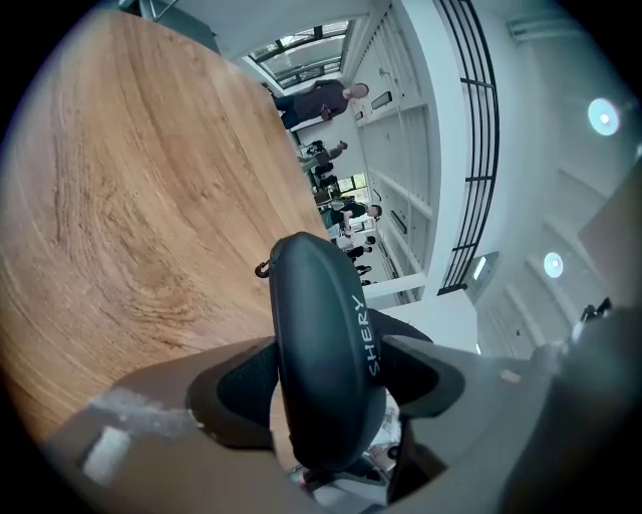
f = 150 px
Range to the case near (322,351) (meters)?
0.076 m
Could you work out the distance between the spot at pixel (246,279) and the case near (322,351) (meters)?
0.181 m
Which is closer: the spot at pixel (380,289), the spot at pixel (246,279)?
The spot at pixel (246,279)
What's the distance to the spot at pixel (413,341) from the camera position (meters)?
0.076 m
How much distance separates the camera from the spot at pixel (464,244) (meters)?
2.425 m
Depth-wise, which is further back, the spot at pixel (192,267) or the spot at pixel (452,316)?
The spot at pixel (452,316)
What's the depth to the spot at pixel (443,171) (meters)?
1.527 m
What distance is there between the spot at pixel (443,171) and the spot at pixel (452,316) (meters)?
3.013 m
